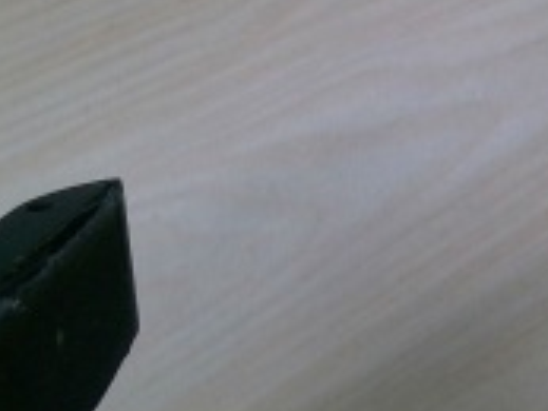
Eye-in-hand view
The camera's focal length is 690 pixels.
Input: Give the depth of the point at [274, 64] relative to the camera.
[A] 19.9 cm [B] 9.3 cm [C] 42.4 cm
Output: A
Input: Between the point at [388, 229] and the point at [274, 64], how far is it?
[A] 11.3 cm [B] 3.1 cm [C] 1.6 cm [D] 5.9 cm
Output: D
Input: What's the distance between the point at [384, 216] and the point at [267, 409]?
[A] 5.5 cm [B] 2.5 cm
Output: A
Input: Could you check if the point at [388, 229] is closer to the camera than 30 cm?
[A] No [B] Yes
Output: B
Input: Please tell me the depth of the point at [159, 358] as seen from the camera.
[A] 100.4 cm [B] 17.8 cm [C] 56.4 cm [D] 31.7 cm
Output: B
Input: What distance separates the point at [267, 409] from the camera?
[A] 16.9 cm [B] 8.8 cm
Output: A
